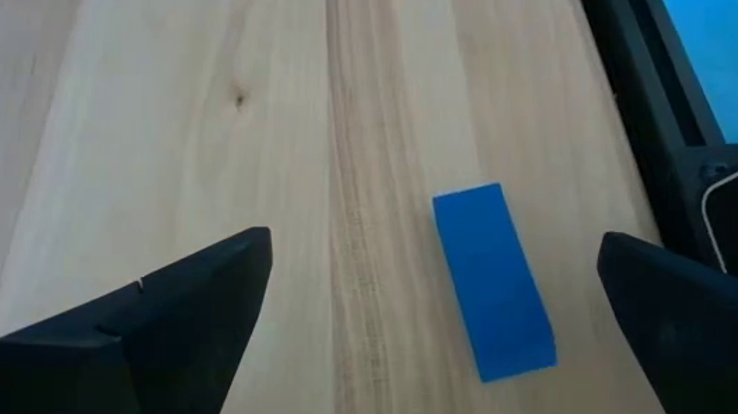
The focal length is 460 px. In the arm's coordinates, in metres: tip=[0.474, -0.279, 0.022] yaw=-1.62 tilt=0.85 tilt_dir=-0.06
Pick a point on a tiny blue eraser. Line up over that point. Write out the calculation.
Tiny blue eraser: pixel (495, 283)
Going straight down, the gripper lands at: (430, 278)
Gap right in the picture ≈ 0.017 m
Gap up in the picture ≈ -0.003 m
Picture right, in the arm's axes = (cos(yaw), sin(yaw)) = (cos(-1.62), sin(-1.62)) = (-0.049, -0.999)
Picture up, in the arm's axes = (-sin(yaw), cos(yaw)) = (0.999, -0.049)
Move = gap right × picture right + gap up × picture up = 0.017 × (-0.049, -0.999) + (-0.003) × (0.999, -0.049) = (-0.004, -0.017) m
Target = tip + move = (0.474, -0.279) + (-0.004, -0.017) = (0.470, -0.296) m
Length of the move = √((-0.004)² + (-0.017)²) = 0.017 m
Lined up to begin with (within 0.02 m)? 0.017 < 0.02, so yes
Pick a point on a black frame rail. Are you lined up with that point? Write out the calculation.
Black frame rail: pixel (642, 73)
Going straight down, the gripper lands at: (430, 278)
Gap right in the picture ≈ 0.074 m
Gap up in the picture ≈ 0.068 m
Picture right, in the arm's axes = (cos(yaw), sin(yaw)) = (cos(-1.62), sin(-1.62)) = (-0.049, -0.999)
Picture up, in the arm's axes = (-sin(yaw), cos(yaw)) = (0.999, -0.049)
Move = gap right × picture right + gap up × picture up = 0.074 × (-0.049, -0.999) + 0.068 × (0.999, -0.049) = (0.064, -0.077) m
Target = tip + move = (0.474, -0.279) + (0.064, -0.077) = (0.538, -0.356) m
Length of the move = √(0.064² + (-0.077)²) = 0.100 m
Lined up (within 0.02 m)? 0.100 ≥ 0.02, so no
